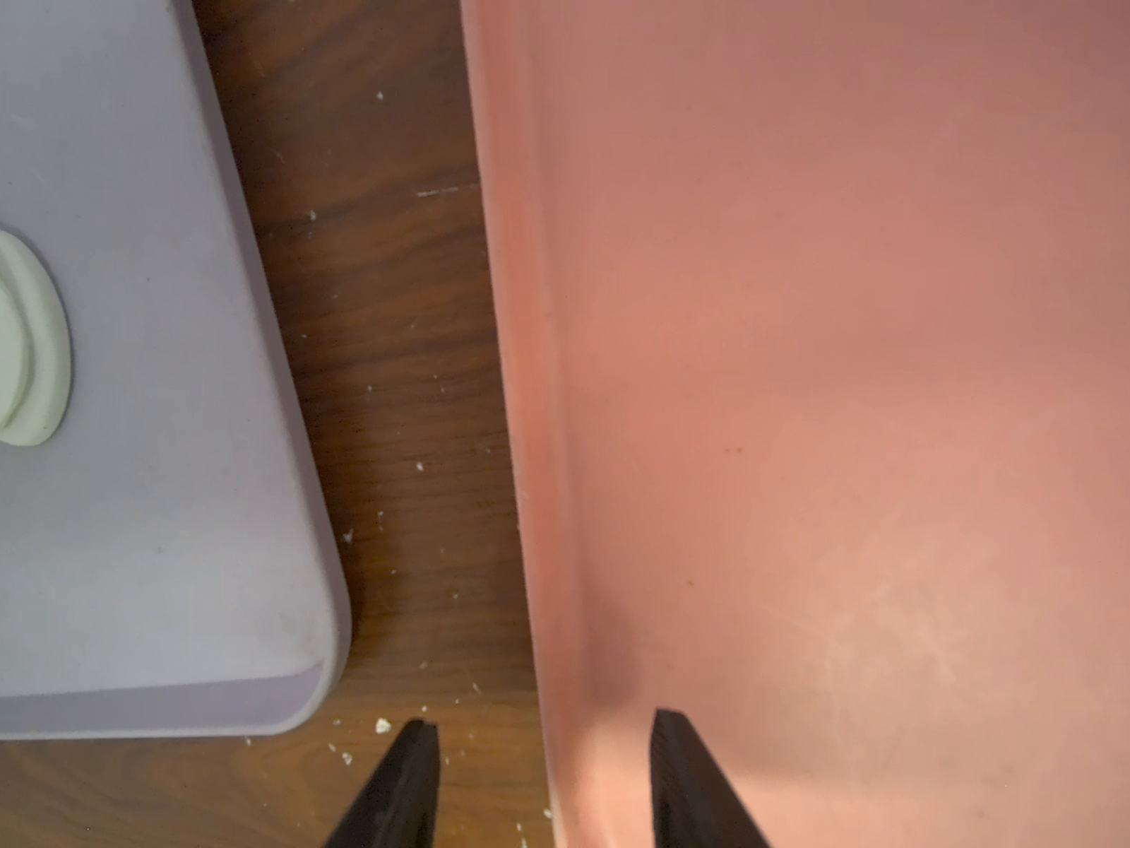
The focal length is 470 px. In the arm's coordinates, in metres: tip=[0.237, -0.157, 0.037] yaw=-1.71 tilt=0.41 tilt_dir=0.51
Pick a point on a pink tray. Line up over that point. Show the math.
Pink tray: at (841, 225)
Going straight down, the gripper lands at: (536, 657)
Gap right in the picture ≈ 0.057 m
Gap up in the picture ≈ 0.087 m
Picture right, in the arm's axes = (cos(yaw), sin(yaw)) = (cos(-1.71), sin(-1.71)) = (-0.139, -0.990)
Picture up, in the arm's axes = (-sin(yaw), cos(yaw)) = (0.990, -0.139)
Move = gap right × picture right + gap up × picture up = 0.057 × (-0.139, -0.990) + 0.087 × (0.990, -0.139) = (0.078, -0.069) m
Target = tip + move = (0.237, -0.157) + (0.078, -0.069) = (0.315, -0.226) m
Distance to move = √(0.078² + (-0.069)²) = 0.104 m
Lined up before moving (within 0.02 m)? 0.104 ≥ 0.02, so no
